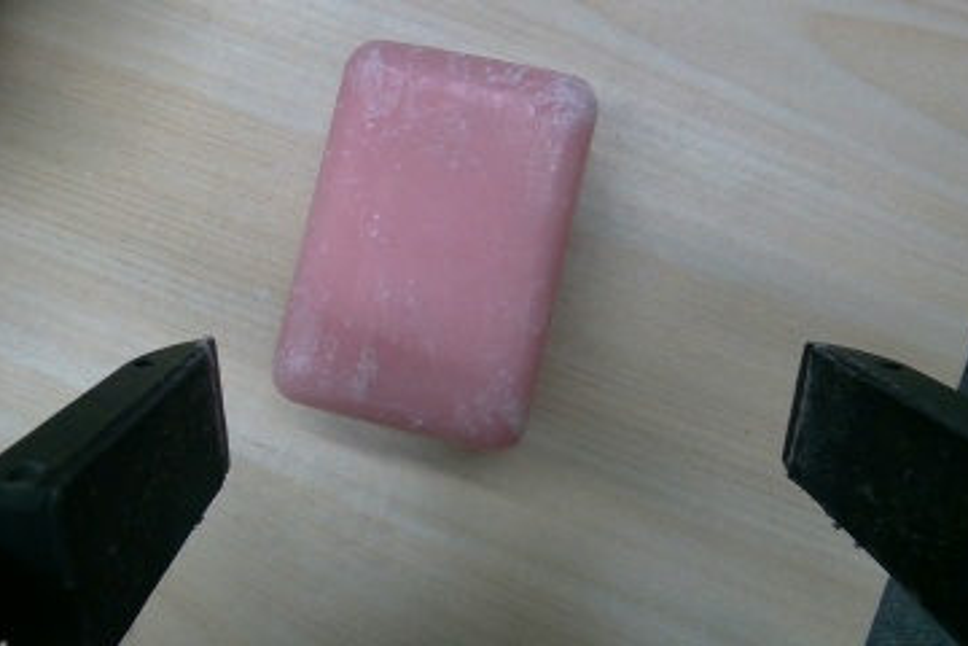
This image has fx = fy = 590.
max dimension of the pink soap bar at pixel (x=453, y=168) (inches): 2.9
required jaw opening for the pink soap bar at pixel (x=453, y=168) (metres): 0.051
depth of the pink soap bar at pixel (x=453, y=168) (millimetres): 114
